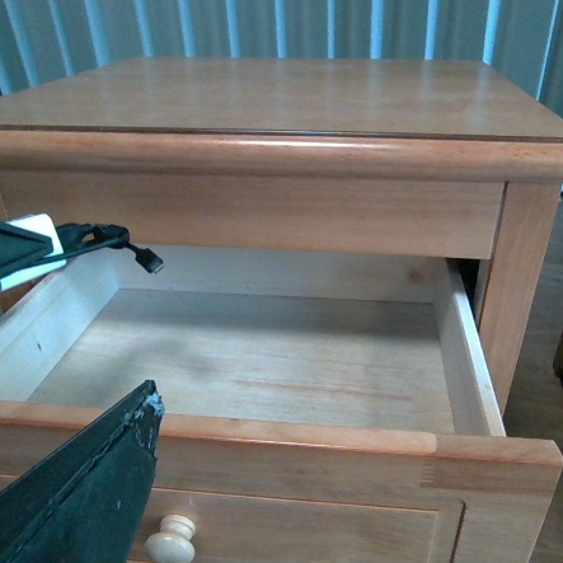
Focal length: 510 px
Operator: Report the drawer located at x=334, y=444's offset above or below the gripper's aim line in the gripper's own frame. (Unit: centimetres)
Robot: 11.0 cm down.
Operator: Side offset from my fingertips to the small round pale knob? (Unit: centimetres)
Robot: 8.1 cm left.
Operator: In the wrist camera image, does the gripper need to move up or down to point straight at the small round pale knob?
Robot: Down.
Operator: Along the approach axis only, how far from the fingertips to the small round pale knob? (Unit: centimetres)
Robot: 7.4 cm.
Operator: Please estimate how far the drawer located at x=334, y=444 lies ahead of the gripper tips along its pointing axis. (Unit: centimetres)
Robot: 8.6 cm.
